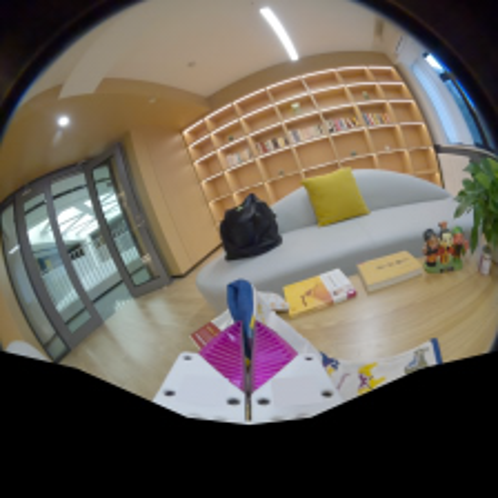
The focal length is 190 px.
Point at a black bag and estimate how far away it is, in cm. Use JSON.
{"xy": [250, 230], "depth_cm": 112.7}
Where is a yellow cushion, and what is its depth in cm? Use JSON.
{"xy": [336, 196], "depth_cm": 124.2}
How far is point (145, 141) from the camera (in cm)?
208.2
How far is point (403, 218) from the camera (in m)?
0.900
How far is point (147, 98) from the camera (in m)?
1.416
